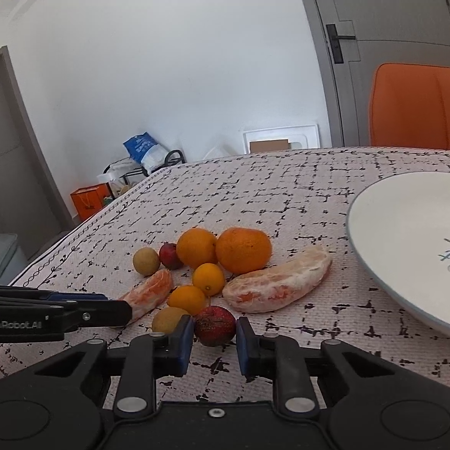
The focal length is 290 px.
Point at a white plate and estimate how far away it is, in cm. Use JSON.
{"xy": [433, 236], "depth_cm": 19.2}
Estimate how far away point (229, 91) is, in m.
1.54
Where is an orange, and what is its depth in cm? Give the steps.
Pixel: (243, 250)
Edge pixels: (215, 250), (271, 250)
Span in the image = 271 - 215 = 56 px
Physical span: about 4.3 cm
Depth = focal length * physical span / span in the image = 290 * 4.3 / 56 = 22.3 cm
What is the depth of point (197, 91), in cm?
160.8
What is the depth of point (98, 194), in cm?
223.9
